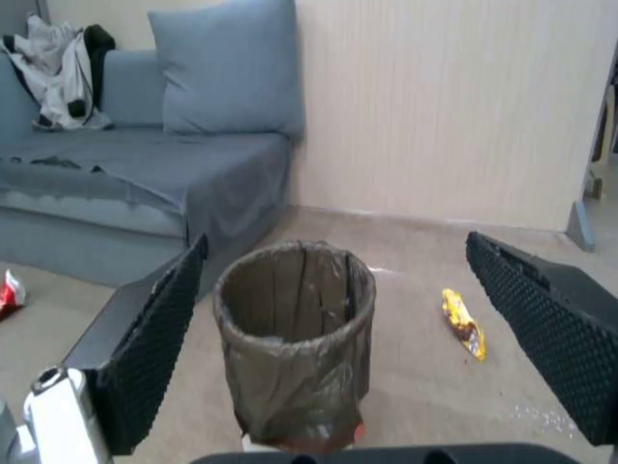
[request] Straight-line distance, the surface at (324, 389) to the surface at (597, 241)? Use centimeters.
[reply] roughly 139.0 cm
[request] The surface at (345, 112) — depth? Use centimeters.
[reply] roughly 143.9 cm
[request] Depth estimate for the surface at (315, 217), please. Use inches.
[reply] roughly 59.5 in
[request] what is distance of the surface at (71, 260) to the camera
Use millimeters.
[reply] roughly 1086 mm
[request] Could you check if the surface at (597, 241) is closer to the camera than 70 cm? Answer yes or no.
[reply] no
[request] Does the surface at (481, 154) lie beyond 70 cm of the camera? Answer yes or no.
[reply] yes
